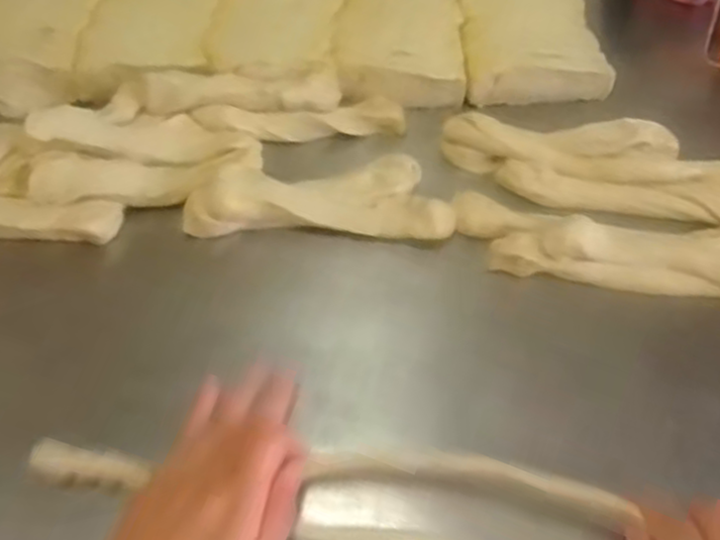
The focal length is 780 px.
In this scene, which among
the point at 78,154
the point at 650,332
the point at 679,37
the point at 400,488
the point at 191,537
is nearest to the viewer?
the point at 191,537

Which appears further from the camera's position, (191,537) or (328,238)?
(328,238)

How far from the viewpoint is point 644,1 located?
76.1cm

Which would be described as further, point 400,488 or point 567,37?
point 567,37

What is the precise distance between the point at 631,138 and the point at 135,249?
378 millimetres

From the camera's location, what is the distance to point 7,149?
0.565 m

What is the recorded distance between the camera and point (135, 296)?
1.824 ft

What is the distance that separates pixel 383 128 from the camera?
2.045ft

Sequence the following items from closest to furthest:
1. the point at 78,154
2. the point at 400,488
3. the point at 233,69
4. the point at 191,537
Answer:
1. the point at 191,537
2. the point at 400,488
3. the point at 78,154
4. the point at 233,69

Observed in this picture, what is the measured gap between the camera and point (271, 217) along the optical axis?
0.554 m

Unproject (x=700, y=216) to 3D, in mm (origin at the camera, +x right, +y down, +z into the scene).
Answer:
(252, -40, 559)

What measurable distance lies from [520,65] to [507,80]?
0.053 feet

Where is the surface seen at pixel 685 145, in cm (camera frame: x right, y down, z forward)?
(29.9, -11.4, 69.0)

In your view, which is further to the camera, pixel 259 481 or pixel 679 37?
pixel 679 37

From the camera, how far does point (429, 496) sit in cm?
44.6

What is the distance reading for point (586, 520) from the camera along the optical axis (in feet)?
1.356

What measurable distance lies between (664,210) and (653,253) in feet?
0.206

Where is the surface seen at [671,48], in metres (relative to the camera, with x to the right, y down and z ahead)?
(0.314, -0.224, 0.753)

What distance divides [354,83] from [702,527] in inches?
16.27

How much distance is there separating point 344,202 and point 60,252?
0.201 metres

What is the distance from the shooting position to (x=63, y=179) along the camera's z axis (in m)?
0.551

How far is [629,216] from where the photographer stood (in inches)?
22.30

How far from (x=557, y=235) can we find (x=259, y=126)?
24.9cm
